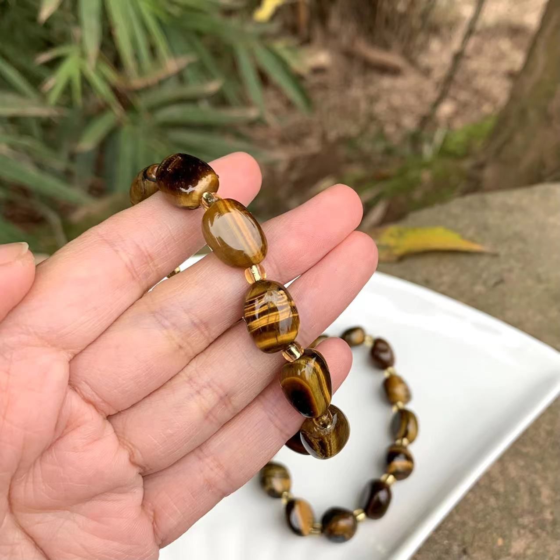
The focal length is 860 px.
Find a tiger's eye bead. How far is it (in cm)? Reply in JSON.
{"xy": [234, 234], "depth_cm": 19.8}
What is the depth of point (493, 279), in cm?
29.1
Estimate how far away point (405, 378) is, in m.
0.247
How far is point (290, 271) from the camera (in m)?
0.212
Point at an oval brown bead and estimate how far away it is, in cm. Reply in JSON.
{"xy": [270, 316], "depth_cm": 19.4}
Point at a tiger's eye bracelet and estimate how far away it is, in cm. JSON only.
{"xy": [260, 294], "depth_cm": 19.6}
